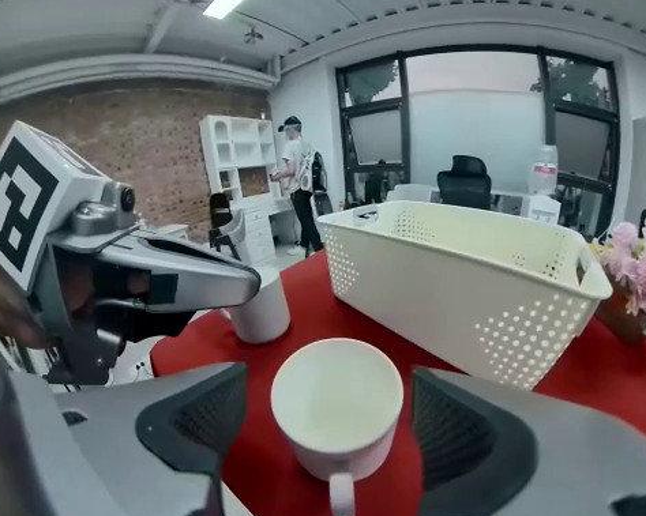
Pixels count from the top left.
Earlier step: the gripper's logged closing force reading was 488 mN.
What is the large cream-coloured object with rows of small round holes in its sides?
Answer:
It is a plastic storage basket.
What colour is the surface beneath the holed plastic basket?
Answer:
Red
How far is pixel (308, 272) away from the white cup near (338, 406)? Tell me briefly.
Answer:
Somewhere around 37.7 cm.
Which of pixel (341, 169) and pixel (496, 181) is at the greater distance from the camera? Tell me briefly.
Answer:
Pixel (341, 169), I'd say.
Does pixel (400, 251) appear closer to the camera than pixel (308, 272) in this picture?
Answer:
Yes.
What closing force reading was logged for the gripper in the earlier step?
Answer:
488 mN
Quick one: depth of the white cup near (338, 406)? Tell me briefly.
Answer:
Roughly 10.0 cm.
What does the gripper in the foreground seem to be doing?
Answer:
Picking up a cup
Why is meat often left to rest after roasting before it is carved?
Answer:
Resting helps the meat keep more of its juices when it is cut.
